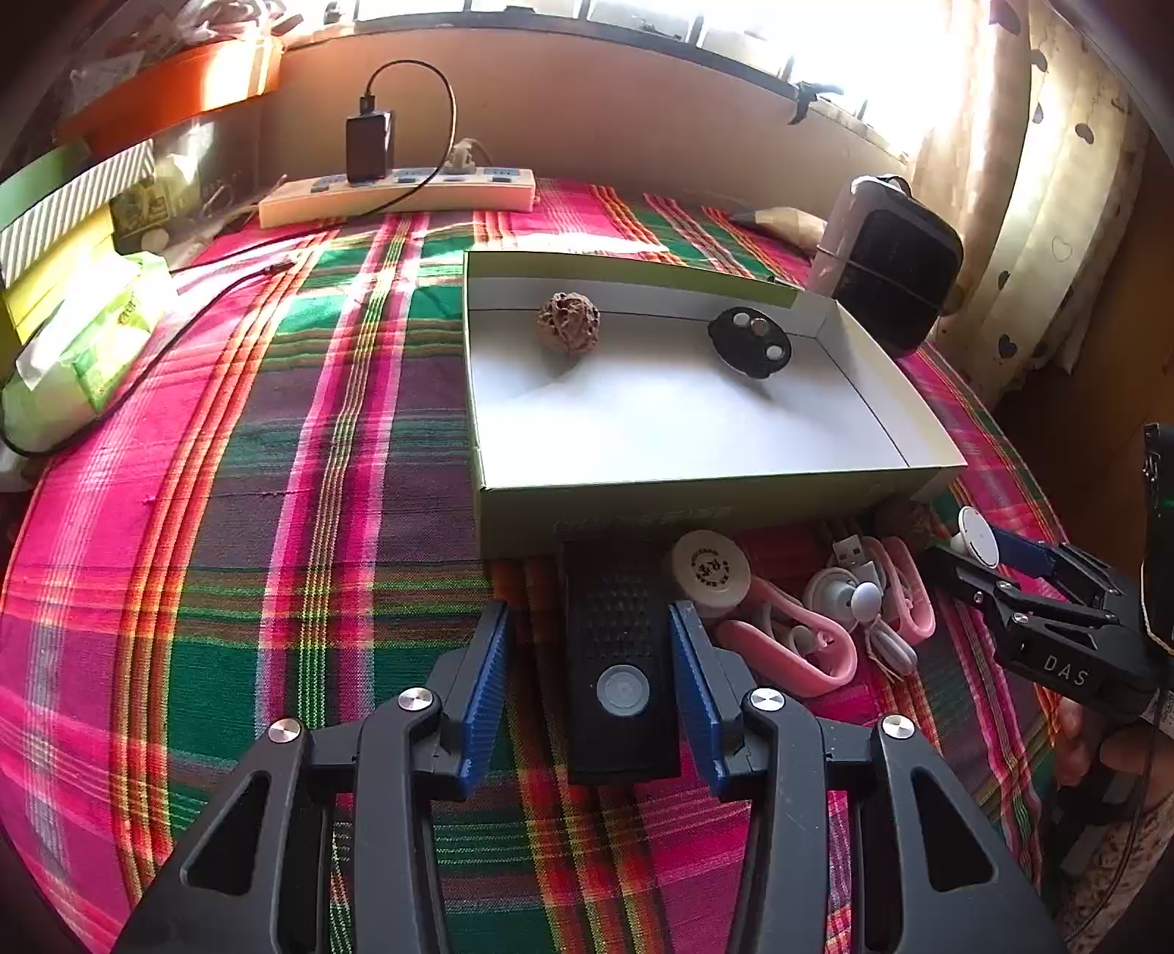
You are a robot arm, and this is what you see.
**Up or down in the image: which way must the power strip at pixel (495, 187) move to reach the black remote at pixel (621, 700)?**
Down

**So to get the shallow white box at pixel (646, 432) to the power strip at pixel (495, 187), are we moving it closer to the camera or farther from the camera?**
Farther

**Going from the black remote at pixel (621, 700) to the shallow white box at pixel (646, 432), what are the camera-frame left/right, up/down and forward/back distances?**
16 millimeters to the right; 76 millimeters up; 84 millimeters forward

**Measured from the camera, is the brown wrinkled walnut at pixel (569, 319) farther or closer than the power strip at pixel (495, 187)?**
Closer

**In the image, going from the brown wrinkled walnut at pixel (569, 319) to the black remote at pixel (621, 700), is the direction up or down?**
Down

